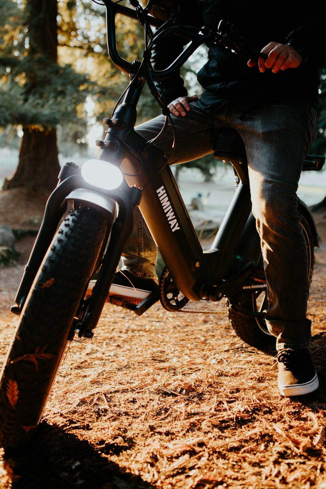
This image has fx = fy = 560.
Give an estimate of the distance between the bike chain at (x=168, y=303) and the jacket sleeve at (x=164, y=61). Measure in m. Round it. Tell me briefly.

The distance is about 0.8 m.

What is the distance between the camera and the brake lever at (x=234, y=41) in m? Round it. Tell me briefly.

The camera is 1.5 m from the brake lever at (x=234, y=41).

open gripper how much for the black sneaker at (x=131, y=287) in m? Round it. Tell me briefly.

My estimate is 0.1 m.

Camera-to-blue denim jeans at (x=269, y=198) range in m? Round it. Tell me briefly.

Somewhere near 1.6 m.

